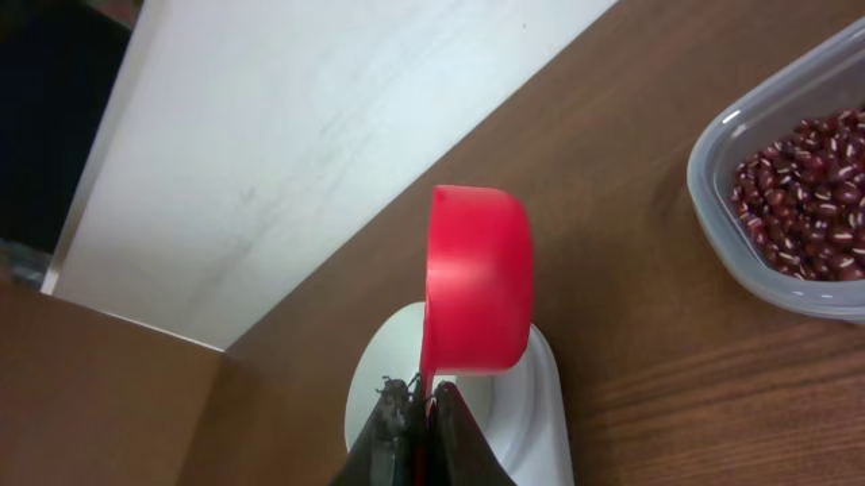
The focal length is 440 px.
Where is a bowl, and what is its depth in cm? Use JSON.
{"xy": [815, 88], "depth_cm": 19.6}
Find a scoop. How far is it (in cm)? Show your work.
Location: (479, 247)
Edge pixels: (474, 373), (485, 190)
Span in pixels = √((485 - 474)² + (373 - 190)²) = 183 px
True span ≈ 4.3 cm
Distance from the camera = focal length × true span / span in pixels = 440 × 4.3 / 183 = 10.3 cm
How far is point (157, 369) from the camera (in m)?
0.940
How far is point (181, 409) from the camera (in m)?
0.928
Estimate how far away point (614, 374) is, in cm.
27.4
